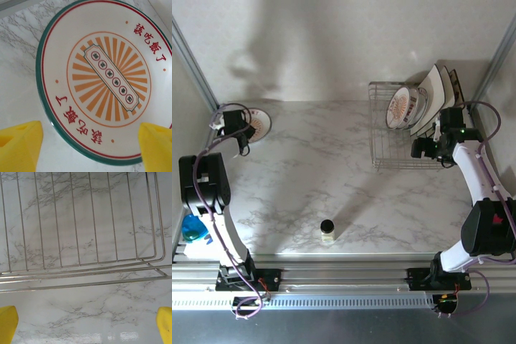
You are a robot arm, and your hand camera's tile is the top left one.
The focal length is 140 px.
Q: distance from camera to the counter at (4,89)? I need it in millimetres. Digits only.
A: 143
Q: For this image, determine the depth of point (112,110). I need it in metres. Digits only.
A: 0.171
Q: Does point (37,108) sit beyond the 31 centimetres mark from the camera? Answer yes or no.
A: No
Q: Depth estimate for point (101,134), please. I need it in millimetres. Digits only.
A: 155
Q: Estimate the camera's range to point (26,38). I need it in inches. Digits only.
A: 6.3
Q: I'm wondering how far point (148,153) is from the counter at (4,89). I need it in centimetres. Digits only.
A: 13.9
